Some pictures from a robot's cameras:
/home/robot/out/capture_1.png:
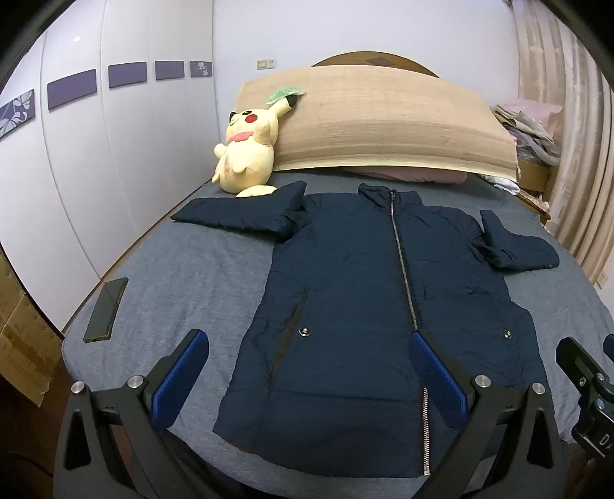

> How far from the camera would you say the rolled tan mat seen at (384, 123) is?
Approximately 64.2 centimetres.
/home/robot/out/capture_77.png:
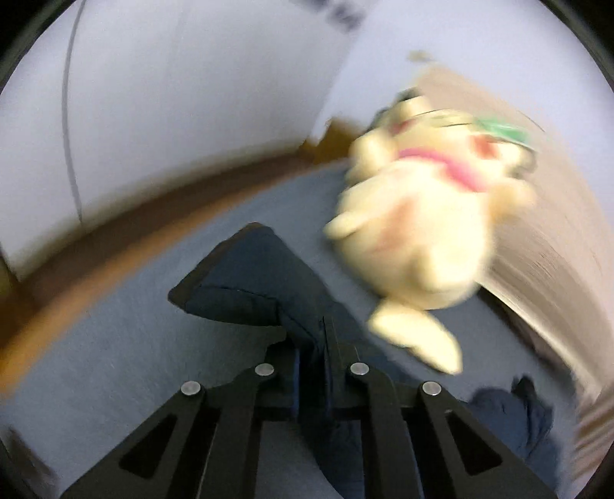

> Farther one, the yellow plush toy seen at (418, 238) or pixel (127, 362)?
The yellow plush toy seen at (418, 238).
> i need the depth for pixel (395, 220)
Approximately 24.4 centimetres.
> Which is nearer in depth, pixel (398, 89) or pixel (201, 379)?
Pixel (201, 379).
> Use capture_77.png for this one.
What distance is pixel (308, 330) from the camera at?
Approximately 9.1 centimetres.
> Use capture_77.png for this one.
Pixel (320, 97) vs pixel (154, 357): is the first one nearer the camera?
No.
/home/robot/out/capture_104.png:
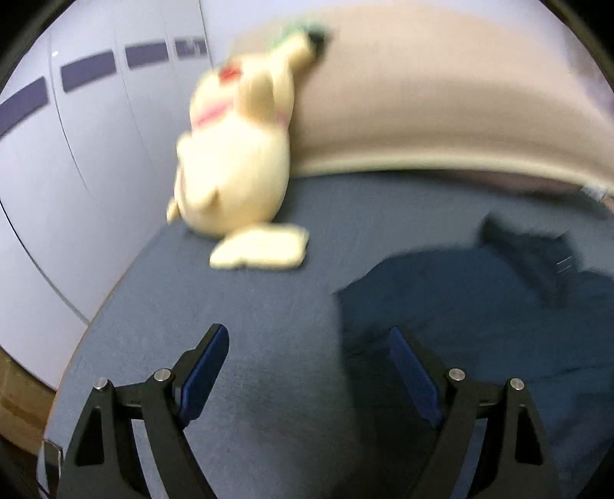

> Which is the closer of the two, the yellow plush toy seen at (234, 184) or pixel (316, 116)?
The yellow plush toy seen at (234, 184).
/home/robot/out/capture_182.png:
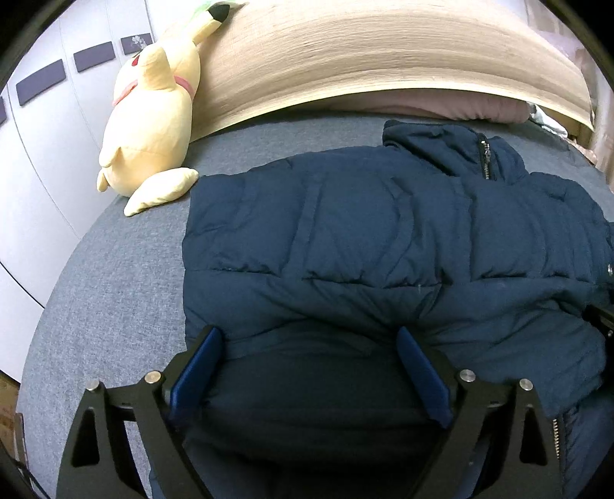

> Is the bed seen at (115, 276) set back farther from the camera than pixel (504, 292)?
Yes.
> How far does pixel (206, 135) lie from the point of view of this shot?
Approximately 43.4 centimetres.
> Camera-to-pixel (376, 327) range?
Approximately 10.7 centimetres.
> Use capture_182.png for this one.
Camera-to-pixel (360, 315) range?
Approximately 10.6 centimetres.
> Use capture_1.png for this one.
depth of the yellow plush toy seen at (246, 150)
Approximately 60.7 centimetres.
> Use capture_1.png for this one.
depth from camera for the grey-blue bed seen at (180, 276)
Approximately 38.0 centimetres.
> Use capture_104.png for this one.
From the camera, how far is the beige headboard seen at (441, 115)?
Approximately 30.3 centimetres.
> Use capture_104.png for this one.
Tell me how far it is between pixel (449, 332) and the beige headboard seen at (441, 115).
Approximately 36.8 centimetres.
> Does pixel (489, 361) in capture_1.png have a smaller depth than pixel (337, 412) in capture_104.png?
No.
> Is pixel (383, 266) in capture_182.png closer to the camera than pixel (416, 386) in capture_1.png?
Yes.
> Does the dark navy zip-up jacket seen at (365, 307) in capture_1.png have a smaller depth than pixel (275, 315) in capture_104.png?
No.
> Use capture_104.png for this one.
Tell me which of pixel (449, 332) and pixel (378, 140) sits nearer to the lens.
Pixel (449, 332).
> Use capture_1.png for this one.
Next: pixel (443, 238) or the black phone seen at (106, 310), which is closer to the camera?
The black phone seen at (106, 310).
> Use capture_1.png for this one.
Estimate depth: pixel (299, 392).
Approximately 22.2 centimetres.
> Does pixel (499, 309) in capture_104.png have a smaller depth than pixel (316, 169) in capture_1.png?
Yes.
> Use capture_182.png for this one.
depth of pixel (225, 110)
Approximately 38.7 centimetres.
